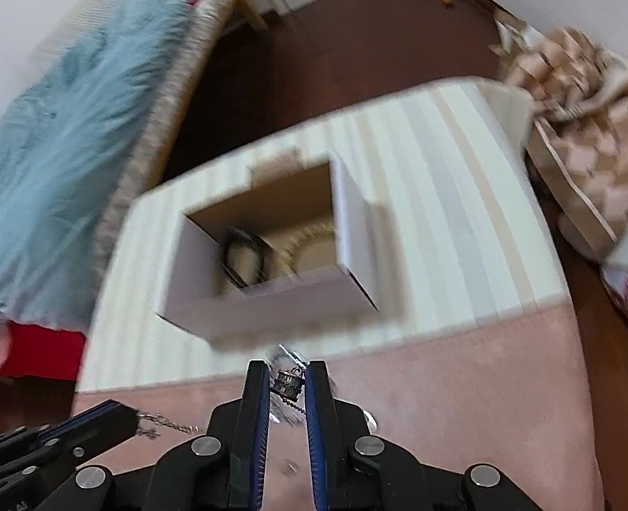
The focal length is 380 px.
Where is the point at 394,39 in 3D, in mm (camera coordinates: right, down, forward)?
(345, -896, 1361)

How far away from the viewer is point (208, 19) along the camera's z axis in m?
1.250

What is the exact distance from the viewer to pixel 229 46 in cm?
216.2

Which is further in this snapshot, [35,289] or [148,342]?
[35,289]

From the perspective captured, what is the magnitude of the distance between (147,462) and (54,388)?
1.269m

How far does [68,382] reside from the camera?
1.162 metres

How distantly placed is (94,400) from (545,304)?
1.647ft

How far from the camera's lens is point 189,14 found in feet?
3.796

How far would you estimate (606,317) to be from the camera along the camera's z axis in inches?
21.64

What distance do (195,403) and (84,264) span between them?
36.9 centimetres

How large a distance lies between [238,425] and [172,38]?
1.233 metres

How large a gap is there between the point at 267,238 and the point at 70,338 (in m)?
0.481

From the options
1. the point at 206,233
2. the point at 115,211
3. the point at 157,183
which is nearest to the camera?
the point at 206,233

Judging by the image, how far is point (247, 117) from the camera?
58.65 inches

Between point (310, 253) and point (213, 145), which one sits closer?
point (310, 253)

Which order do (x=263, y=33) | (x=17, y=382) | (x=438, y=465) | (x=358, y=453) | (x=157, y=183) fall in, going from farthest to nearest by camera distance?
(x=263, y=33)
(x=17, y=382)
(x=157, y=183)
(x=438, y=465)
(x=358, y=453)

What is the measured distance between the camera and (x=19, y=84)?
198.8 centimetres

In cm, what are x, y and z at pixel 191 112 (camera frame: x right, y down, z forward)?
(-62.3, -75.5, 179.8)

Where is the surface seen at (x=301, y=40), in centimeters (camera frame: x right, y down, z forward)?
(-4.7, -111.4, 172.5)

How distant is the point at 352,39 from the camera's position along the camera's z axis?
1.494 metres

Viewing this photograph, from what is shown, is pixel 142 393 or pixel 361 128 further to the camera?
pixel 361 128

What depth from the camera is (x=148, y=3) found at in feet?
4.006

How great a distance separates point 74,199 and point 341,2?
6.374 feet
